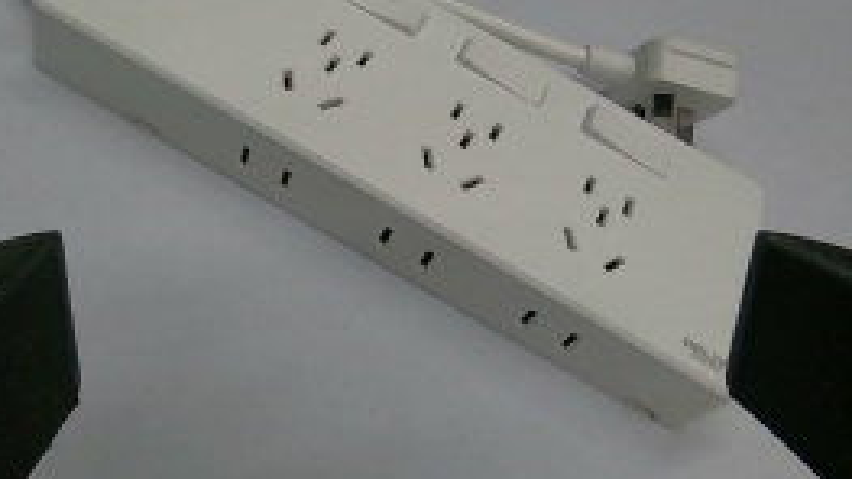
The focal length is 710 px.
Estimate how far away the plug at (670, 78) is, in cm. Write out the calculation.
Physical size: about 3.8 cm
Edges: (626, 56), (724, 105)
Size in the image = sqrt((724 - 626)^2 + (105 - 56)^2) = 110 px
Depth = focal length * physical size / size in the image = 710 * 3.8 / 110 = 24.5 cm
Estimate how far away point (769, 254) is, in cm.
9.0
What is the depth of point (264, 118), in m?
0.18
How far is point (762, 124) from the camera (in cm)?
28.5
